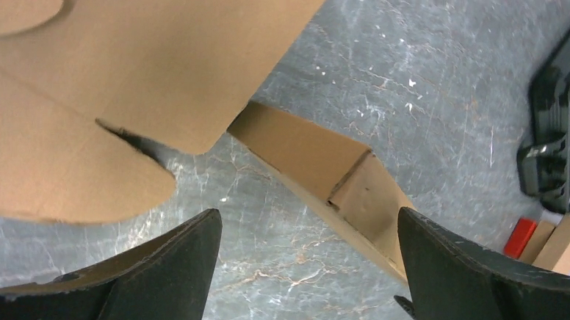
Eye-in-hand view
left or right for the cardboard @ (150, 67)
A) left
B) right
A
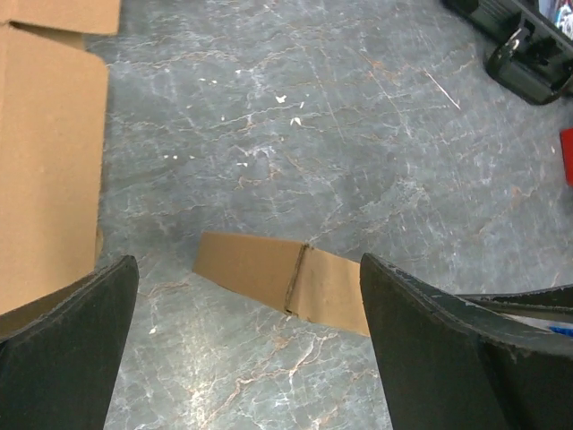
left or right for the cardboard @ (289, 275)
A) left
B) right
B
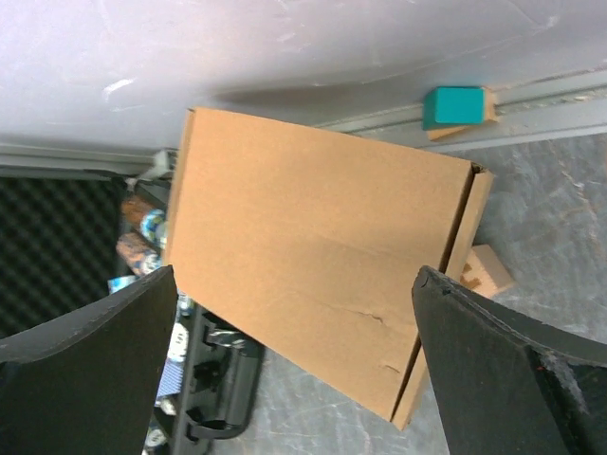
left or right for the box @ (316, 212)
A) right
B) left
A
